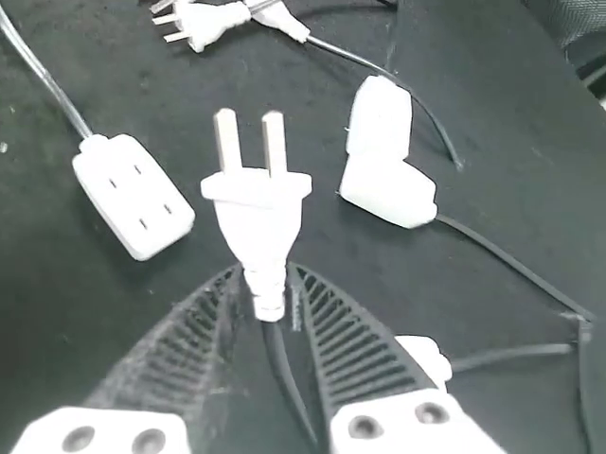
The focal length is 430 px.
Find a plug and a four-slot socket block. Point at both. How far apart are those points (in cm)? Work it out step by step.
Plug: at (256, 203), depth: about 10.8 cm
Four-slot socket block: at (133, 194), depth: about 18.3 cm
Offset in the image plane: about 6.0 cm
Depth offset = 18.3 - 10.8 = 7.5 cm
Total distance = sqrt(offset in the image plane^2 + depth offset^2) = sqrt(6.0^2 + 7.5^2) = 9.6 cm
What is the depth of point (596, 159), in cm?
34.2
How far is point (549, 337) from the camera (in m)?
0.269
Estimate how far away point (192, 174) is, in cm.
21.6
